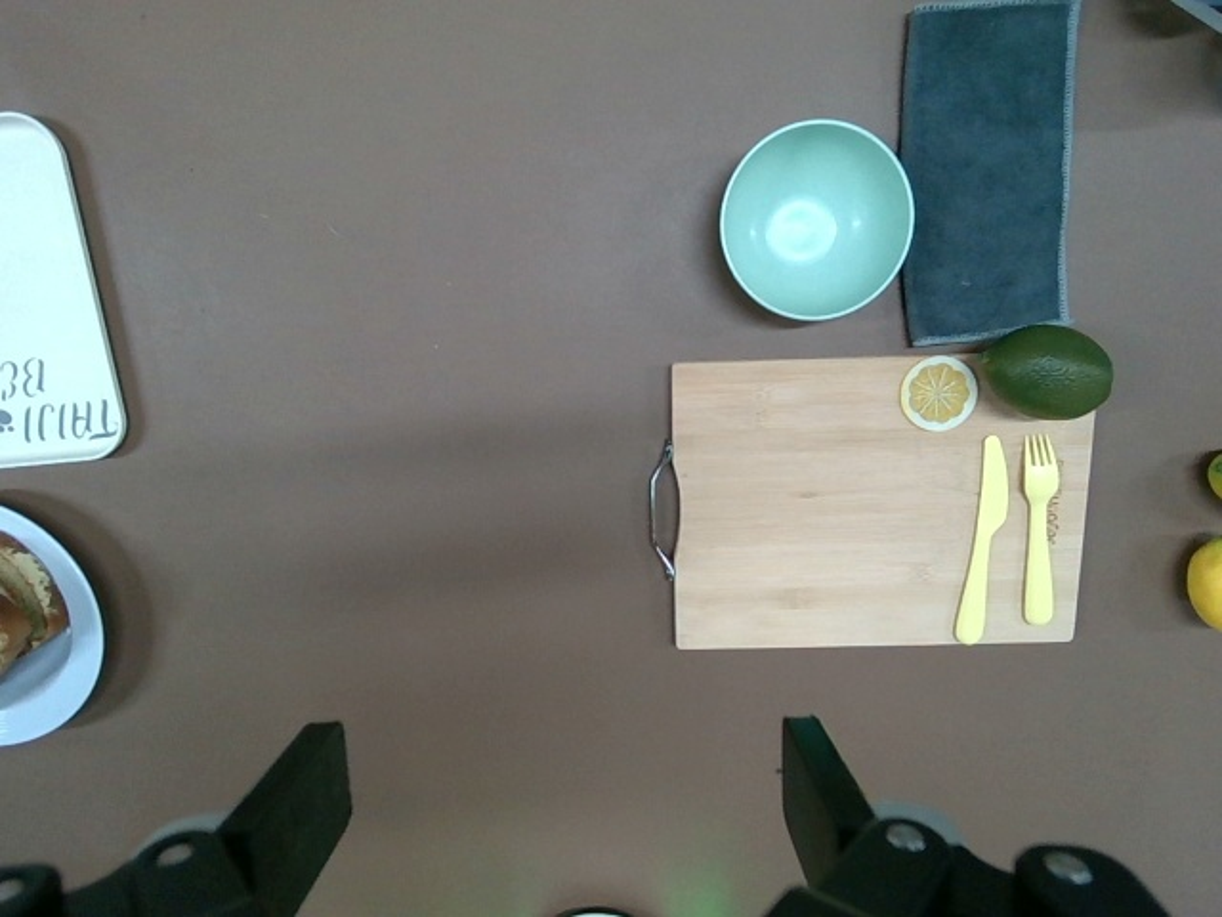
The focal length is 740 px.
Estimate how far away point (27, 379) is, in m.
0.592
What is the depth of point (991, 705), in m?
0.623
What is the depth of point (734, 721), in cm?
63.2
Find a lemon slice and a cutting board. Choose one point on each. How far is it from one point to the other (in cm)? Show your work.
Lemon slice: pixel (940, 392), depth ~ 56.5 cm
Cutting board: pixel (829, 514), depth ~ 59.0 cm
Difference across the image ~ 12.4 cm
Depth difference = 59.0 - 56.5 = 2.5 cm
Total distance = sqrt(difference across the image**2 + depth difference**2) = sqrt(12.4**2 + 2.5**2) = 12.6 cm
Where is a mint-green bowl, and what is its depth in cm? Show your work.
Position in the image: (816, 205)
Edge pixels: (817, 121), (817, 319)
Size in pixels = 319 - 121 = 198 px
Real size ~ 13.6 cm
Distance = focal length * real size / size in pixels = 740 * 13.6 / 198 = 50.8 cm
